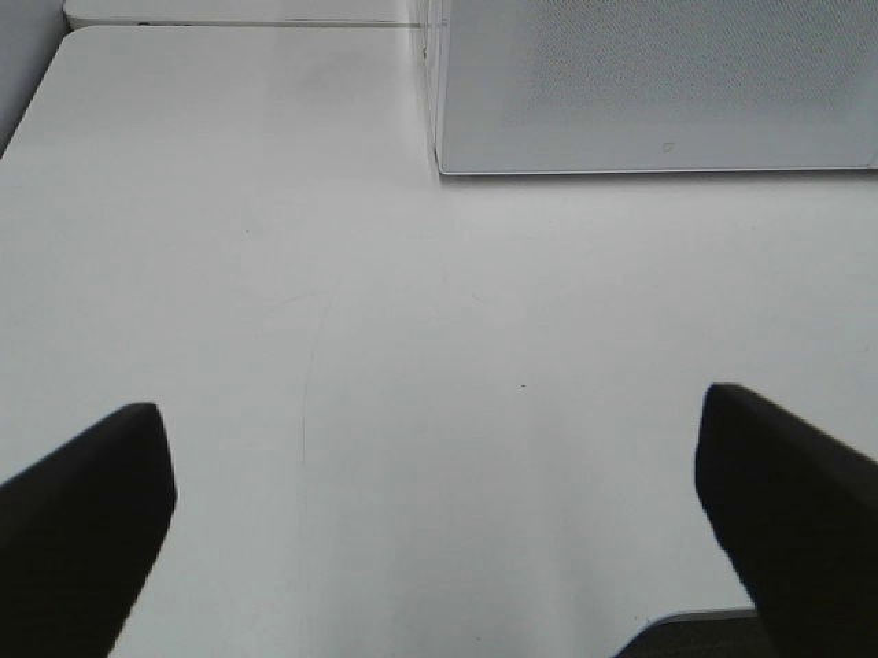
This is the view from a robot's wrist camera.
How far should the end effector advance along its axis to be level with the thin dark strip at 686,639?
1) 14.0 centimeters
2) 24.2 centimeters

1)

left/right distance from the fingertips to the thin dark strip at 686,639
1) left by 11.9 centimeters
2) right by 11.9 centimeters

2)

